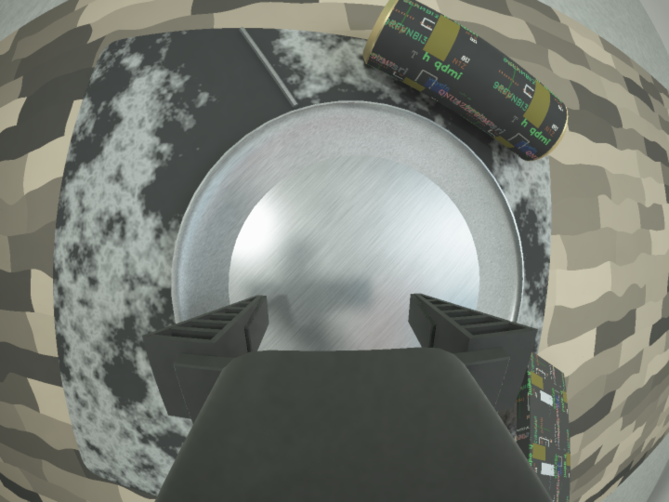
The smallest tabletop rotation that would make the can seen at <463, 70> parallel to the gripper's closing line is 25°.
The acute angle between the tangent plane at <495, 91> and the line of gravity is 47°.
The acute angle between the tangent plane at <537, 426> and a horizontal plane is 42°.
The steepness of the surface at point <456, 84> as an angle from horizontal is 64°.
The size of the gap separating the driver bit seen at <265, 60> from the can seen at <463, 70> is 5 cm.
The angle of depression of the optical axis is 83°.
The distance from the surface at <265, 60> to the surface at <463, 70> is 12 cm.
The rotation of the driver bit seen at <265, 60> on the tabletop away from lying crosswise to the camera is 58°.
